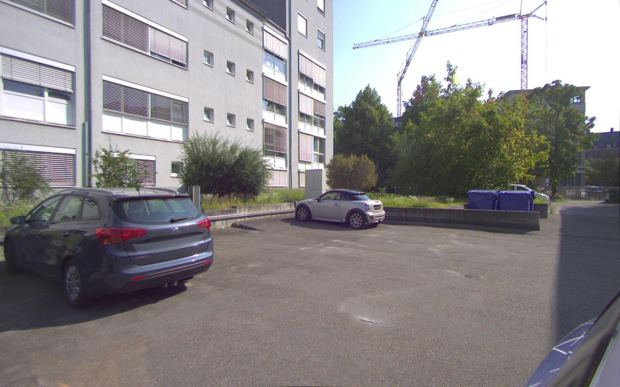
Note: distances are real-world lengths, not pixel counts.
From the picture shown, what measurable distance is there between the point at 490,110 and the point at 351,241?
14773 mm

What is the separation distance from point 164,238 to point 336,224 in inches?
336

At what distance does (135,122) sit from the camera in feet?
47.8

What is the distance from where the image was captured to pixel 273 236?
966 cm

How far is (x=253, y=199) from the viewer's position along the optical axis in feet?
44.7

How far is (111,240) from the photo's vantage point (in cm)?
385

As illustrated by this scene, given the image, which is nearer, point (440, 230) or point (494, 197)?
point (440, 230)

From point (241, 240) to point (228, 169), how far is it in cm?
471

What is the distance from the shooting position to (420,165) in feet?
65.8

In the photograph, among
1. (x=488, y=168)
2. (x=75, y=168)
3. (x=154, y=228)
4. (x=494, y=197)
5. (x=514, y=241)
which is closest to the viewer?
(x=154, y=228)

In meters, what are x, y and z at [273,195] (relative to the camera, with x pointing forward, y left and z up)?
(15.07, 1.53, -0.25)

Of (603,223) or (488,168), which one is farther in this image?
(488,168)

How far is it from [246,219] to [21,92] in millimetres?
8873

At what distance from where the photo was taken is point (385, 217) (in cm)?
1353

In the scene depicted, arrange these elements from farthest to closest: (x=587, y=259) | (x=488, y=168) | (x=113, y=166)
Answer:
(x=488, y=168) > (x=113, y=166) > (x=587, y=259)

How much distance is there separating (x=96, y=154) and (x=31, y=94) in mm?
2772

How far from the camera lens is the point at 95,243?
3859mm

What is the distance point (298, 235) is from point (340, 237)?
4.22 ft

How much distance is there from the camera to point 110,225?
153 inches

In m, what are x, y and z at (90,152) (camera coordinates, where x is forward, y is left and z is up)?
(12.73, 8.55, 1.42)

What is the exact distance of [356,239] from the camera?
30.1 ft

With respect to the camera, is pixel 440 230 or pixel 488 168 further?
pixel 488 168

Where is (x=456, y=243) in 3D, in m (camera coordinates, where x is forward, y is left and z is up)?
(8.41, -3.96, -1.36)
